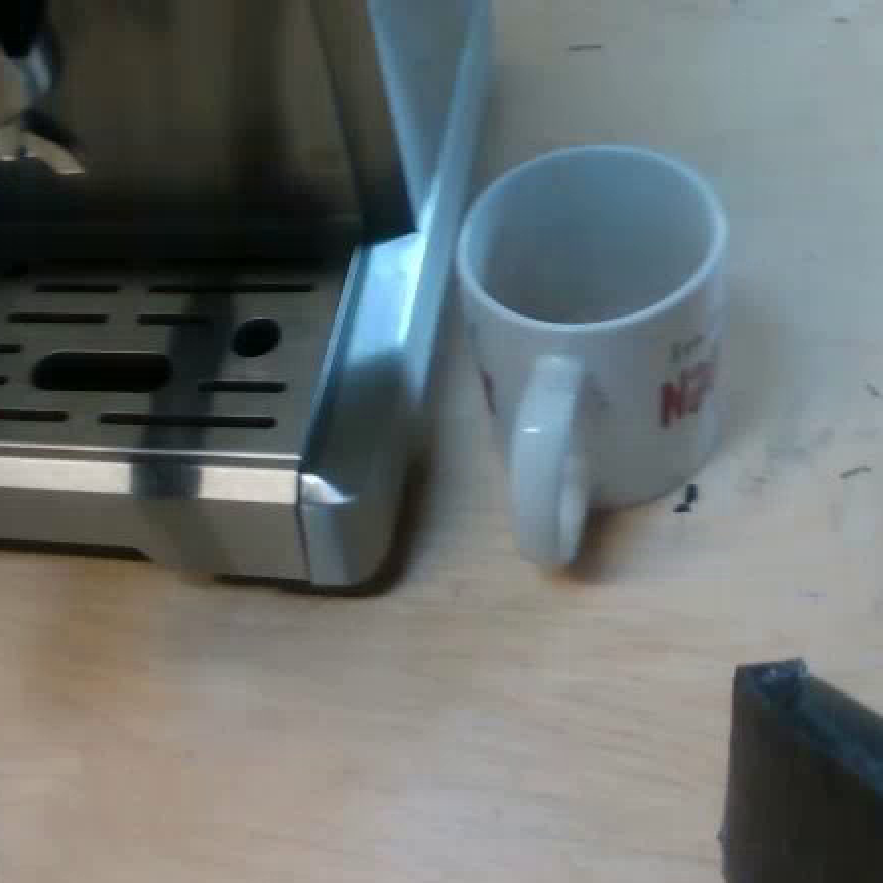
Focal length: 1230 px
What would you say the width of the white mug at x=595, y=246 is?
7.6 centimetres
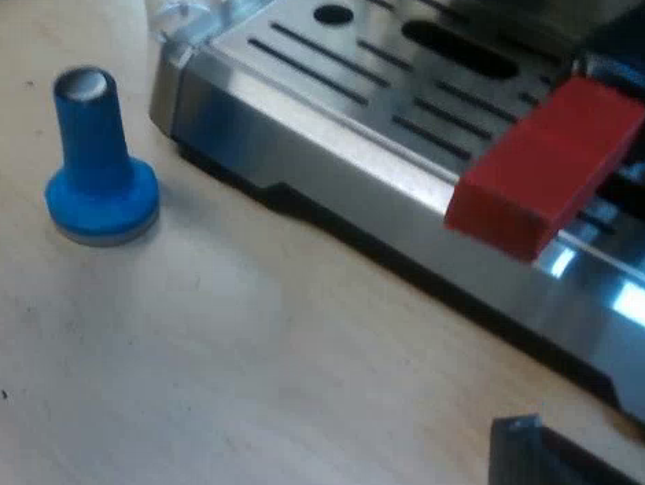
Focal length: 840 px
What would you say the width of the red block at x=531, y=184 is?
2.3 centimetres
